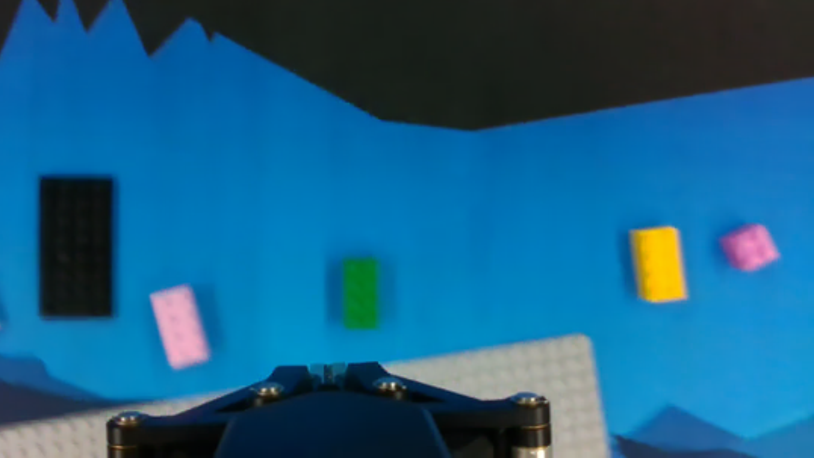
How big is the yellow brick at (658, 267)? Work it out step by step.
Physical size ≈ 3.3 cm
Edge pixels: (653, 229), (663, 301)
Apparent size = √((663 − 653)² + (301 − 229)²) = 73 px
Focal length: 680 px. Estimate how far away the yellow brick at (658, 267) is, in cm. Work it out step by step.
Distance from the camera = focal length × physical size / apparent size = 680 × 3.3 / 73 = 30.7 cm
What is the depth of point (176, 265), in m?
0.31
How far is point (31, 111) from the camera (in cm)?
31.3
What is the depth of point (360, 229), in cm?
31.6
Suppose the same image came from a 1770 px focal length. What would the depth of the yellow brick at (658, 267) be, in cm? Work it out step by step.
Distance from the camera = focal length × physical size / apparent size = 1770 × 3.3 / 73 = 80.0 cm
